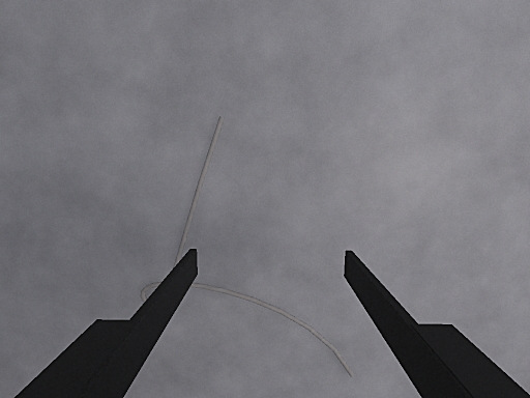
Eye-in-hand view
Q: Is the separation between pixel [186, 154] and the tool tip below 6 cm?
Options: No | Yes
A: No
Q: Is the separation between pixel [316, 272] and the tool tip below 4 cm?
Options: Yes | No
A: No
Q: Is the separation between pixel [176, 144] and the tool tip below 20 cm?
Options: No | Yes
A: Yes
